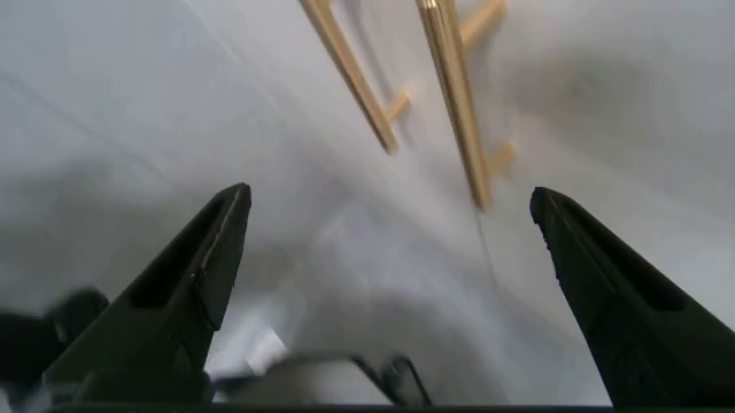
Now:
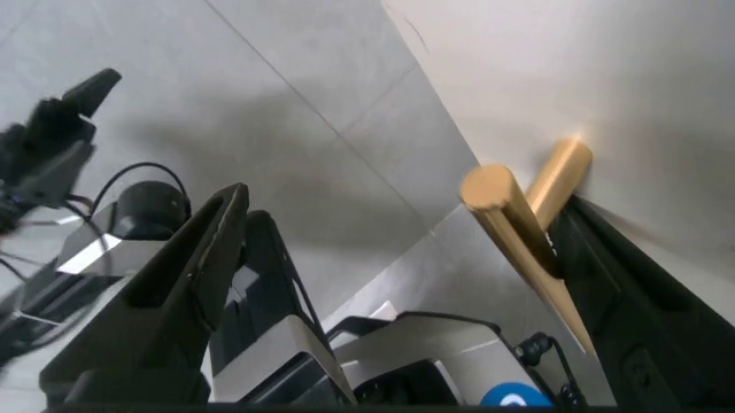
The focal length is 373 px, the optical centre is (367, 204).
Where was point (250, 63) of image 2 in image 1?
[49, 125]
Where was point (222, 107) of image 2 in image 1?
[17, 176]
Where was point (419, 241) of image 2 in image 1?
[287, 275]
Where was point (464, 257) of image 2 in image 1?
[331, 284]
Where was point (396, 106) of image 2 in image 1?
[237, 151]
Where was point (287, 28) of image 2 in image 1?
[91, 85]
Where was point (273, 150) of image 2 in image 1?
[100, 214]
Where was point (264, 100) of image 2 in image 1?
[76, 163]
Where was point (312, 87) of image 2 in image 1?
[136, 144]
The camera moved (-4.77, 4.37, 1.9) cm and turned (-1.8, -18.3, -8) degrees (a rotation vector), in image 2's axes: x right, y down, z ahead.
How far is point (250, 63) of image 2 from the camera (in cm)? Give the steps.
In image 1: (49, 125)
Lens distortion: small
With the camera's turn undone = (49, 125) rotated by (1.8, 18.3, 8) degrees = (225, 99)
Parallax in y = 99 - 63 = 36 px
Pixels from centre = 99 - 204 = -105 px
Depth = (focal length * move down - pixels from centre * move ahead) / parallax = (373 * 4.37 - (-105) * 1.9) / 36 = (1630.01 - (-199.5)) / 36 = 1829.51 / 36 = 50.8 cm
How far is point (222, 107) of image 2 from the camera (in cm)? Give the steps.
In image 1: (17, 176)
Lens distortion: small
With the camera's turn undone = (17, 176) rotated by (1.8, 18.3, 8) degrees = (199, 139)
Parallax in y = 139 - 107 = 32 px
Pixels from centre = 139 - 204 = -65 px
Depth = (focal length * move down - pixels from centre * move ahead) / parallax = (373 * 4.37 - (-65) * 1.9) / 32 = (1630.01 - (-123.5)) / 32 = 1753.51 / 32 = 54.8 cm
